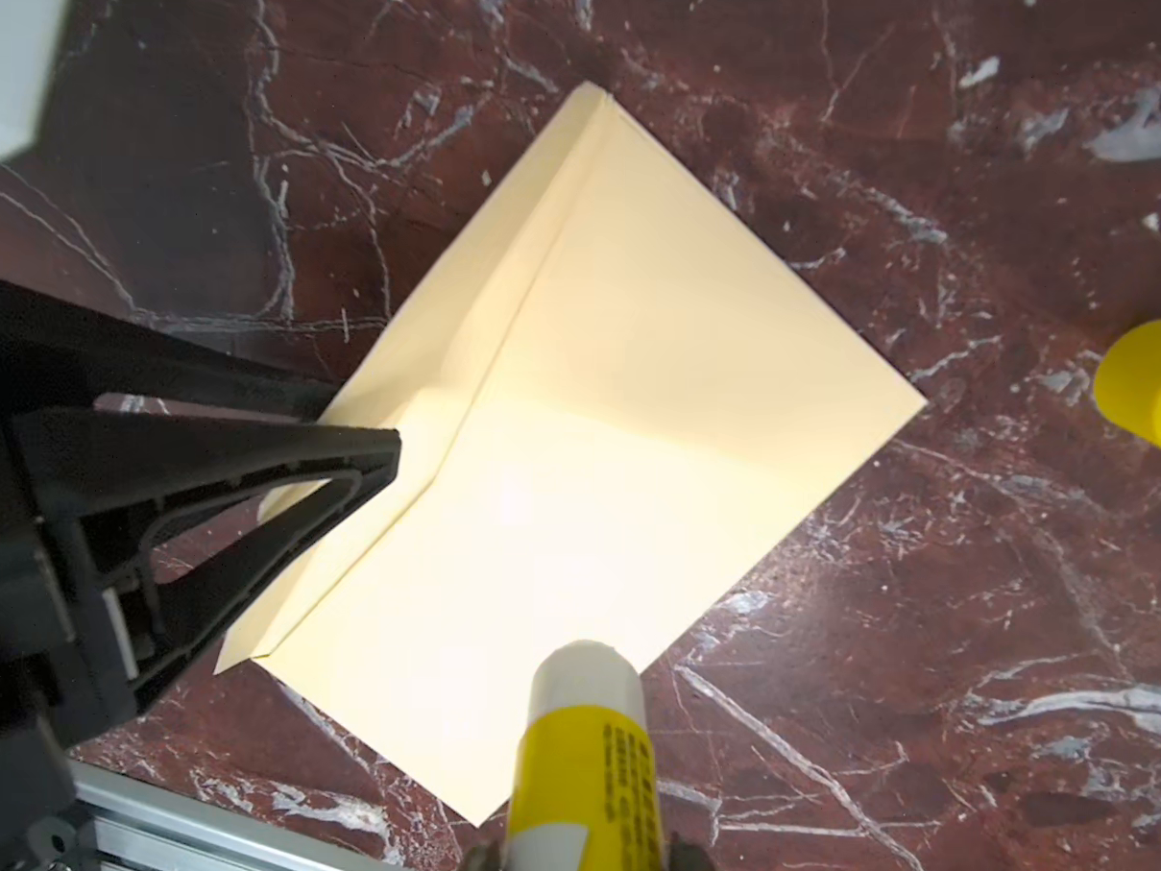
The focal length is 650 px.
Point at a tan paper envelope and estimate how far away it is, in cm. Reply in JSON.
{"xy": [623, 386], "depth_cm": 18.4}
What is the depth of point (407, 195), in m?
0.175
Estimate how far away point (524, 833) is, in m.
0.093
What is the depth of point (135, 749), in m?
0.284
